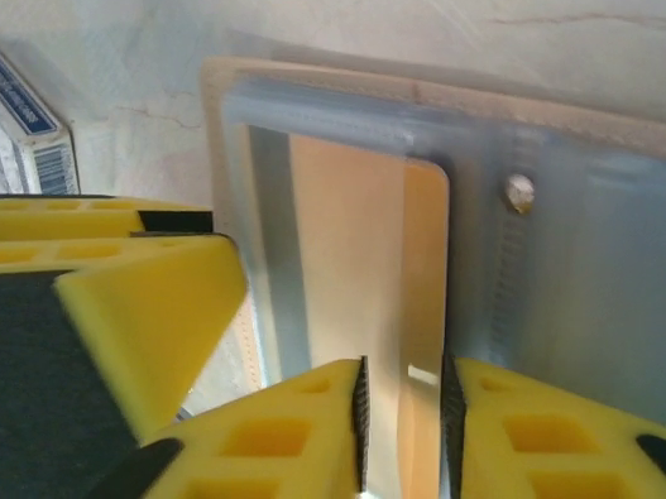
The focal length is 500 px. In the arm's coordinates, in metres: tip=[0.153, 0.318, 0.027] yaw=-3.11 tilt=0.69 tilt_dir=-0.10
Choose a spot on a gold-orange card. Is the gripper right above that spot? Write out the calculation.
Gold-orange card: pixel (345, 272)
Spot straight below the gripper: (419, 371)
Gap right in the image ~ -0.021 m
Gap up in the image ~ 0.015 m
Image right, in the arm's axes = (cos(yaw), sin(yaw)) = (cos(-3.11), sin(-3.11)) = (-1.000, -0.032)
Image up, in the arm's axes = (-sin(yaw), cos(yaw)) = (0.032, -1.000)
Move = gap right * image right + gap up * image up = -0.021 * (-1.000, -0.032) + 0.015 * (0.032, -1.000) = (0.021, -0.014) m
Target = tip + move = (0.153, 0.318) + (0.021, -0.014) = (0.174, 0.304) m
Distance to move = sqrt(0.021**2 + (-0.014)**2) = 0.025 m
Lined up (within 0.02 m)? 0.025 >= 0.02, so no
